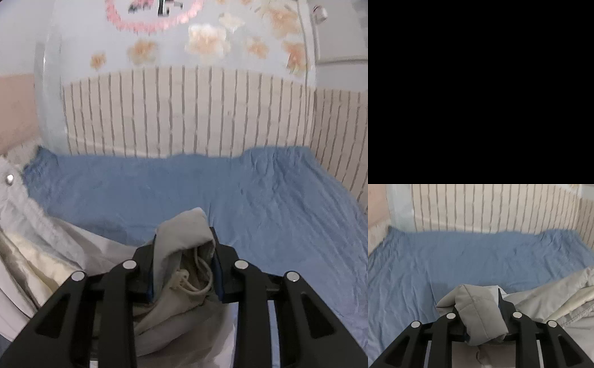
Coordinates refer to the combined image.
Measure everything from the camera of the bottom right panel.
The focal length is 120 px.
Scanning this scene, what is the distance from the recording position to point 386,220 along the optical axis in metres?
0.727

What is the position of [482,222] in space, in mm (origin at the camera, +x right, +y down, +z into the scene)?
(16, -495, 1011)

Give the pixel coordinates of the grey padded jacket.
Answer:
(567, 310)

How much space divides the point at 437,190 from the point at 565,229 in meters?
1.420

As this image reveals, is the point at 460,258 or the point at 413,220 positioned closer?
the point at 460,258

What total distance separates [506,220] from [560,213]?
63.8cm

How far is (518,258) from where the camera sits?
73.3 centimetres

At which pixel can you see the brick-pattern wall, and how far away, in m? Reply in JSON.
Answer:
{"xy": [482, 200], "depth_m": 0.875}

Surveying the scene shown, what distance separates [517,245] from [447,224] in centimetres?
66.8

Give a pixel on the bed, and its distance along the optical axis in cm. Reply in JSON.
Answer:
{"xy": [463, 261], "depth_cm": 67.2}

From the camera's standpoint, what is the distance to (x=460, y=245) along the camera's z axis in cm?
82.6

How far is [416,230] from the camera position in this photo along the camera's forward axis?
99.1 cm

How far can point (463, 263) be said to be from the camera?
661 millimetres

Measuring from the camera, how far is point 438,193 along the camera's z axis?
0.798 meters

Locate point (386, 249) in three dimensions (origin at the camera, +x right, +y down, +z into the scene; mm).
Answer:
(-773, -187, 696)

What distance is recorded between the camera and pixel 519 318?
0.243 ft

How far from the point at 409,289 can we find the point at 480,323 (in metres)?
0.523

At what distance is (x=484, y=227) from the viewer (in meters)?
1.046

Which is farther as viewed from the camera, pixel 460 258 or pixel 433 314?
pixel 460 258

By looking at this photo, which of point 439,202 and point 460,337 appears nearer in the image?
point 460,337
